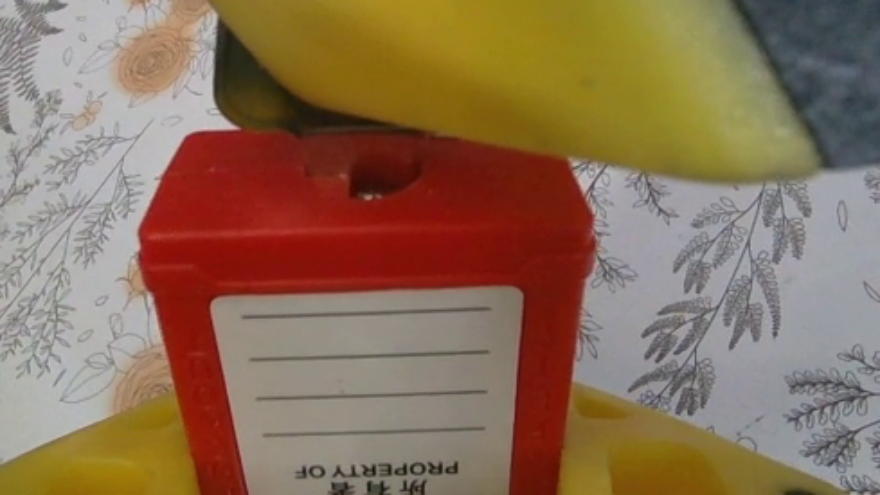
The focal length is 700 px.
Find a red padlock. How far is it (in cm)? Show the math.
Pixel: (369, 294)
Opposite edges: (165, 345), (574, 348)
Size in pixels = sqrt((574 - 165)**2 + (348 - 345)**2) = 409 px
Actual size ~ 3.7 cm
Distance = focal length * actual size / size in pixels = 700 * 3.7 / 409 = 6.3 cm
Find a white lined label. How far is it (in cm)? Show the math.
Pixel: (375, 398)
Opposite edges: (232, 408), (513, 398)
Size in pixels = sqrt((513 - 232)**2 + (408 - 398)**2) = 281 px
Actual size ~ 2.6 cm
Distance = focal length * actual size / size in pixels = 700 * 2.6 / 281 = 6.5 cm
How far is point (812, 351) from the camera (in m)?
0.217
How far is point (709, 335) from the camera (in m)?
0.227
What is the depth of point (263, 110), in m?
0.067
